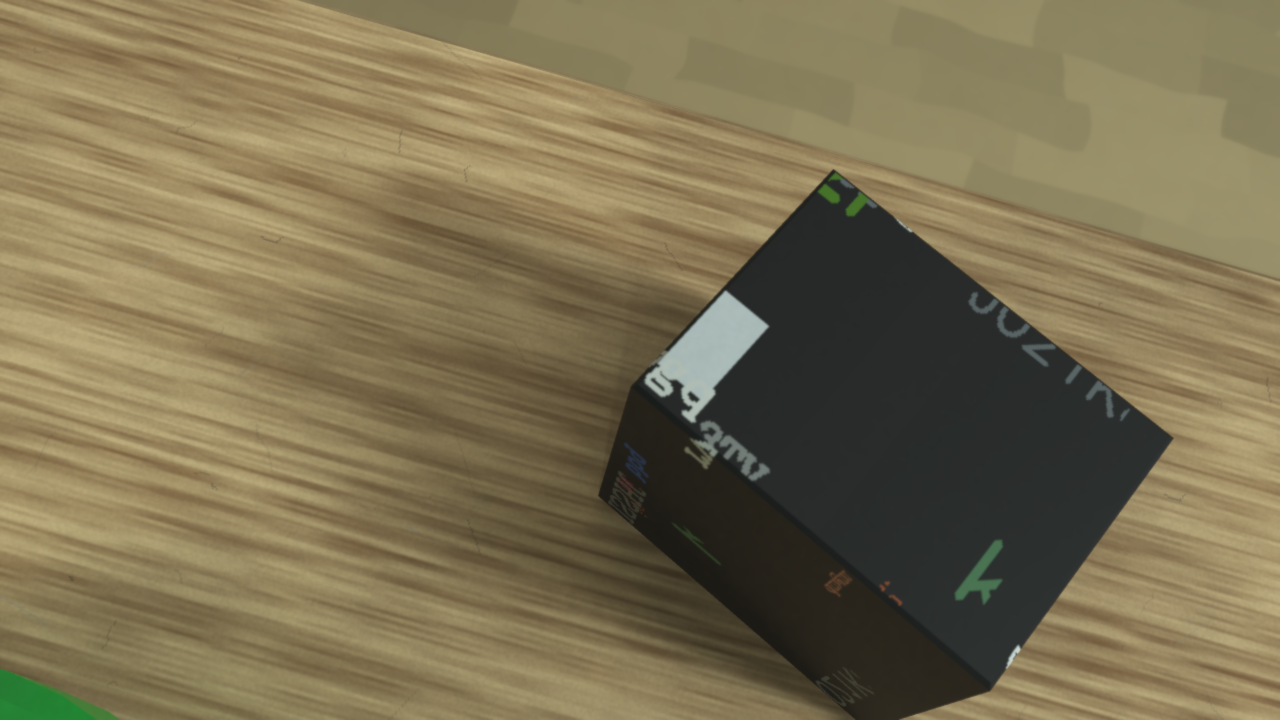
- Please identify which of the spot at pixel (923, 232) and the box at (875, 460) is nearest the camera.
- The box at (875, 460).
- Distance of the spot at pixel (916, 442) from the lens in millimetres?
- 202 mm.
- Of the spot at pixel (973, 267) and the spot at pixel (988, 394), which one is farther from the camera?
- The spot at pixel (973, 267).
